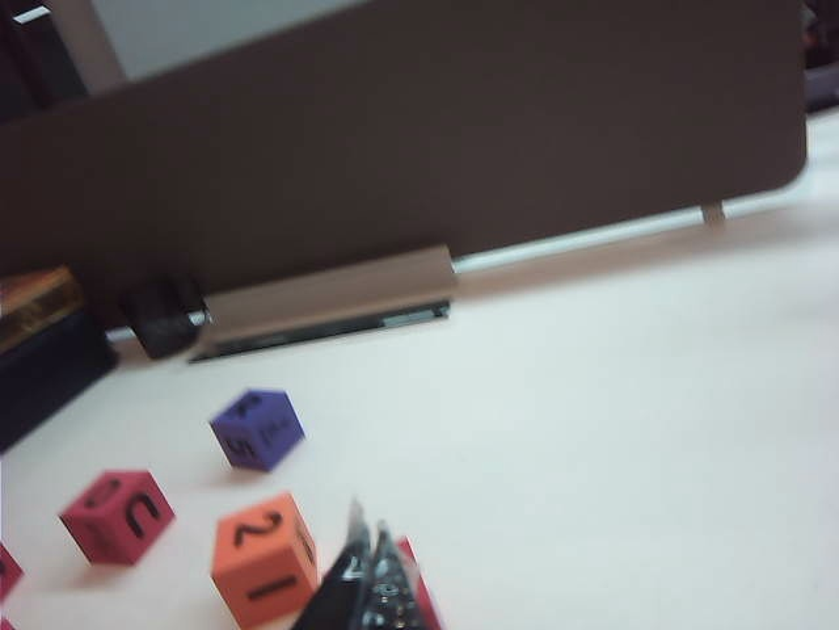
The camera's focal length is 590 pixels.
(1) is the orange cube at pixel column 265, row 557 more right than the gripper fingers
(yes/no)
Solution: No
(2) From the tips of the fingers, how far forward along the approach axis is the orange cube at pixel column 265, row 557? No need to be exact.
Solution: Estimated 17 cm.
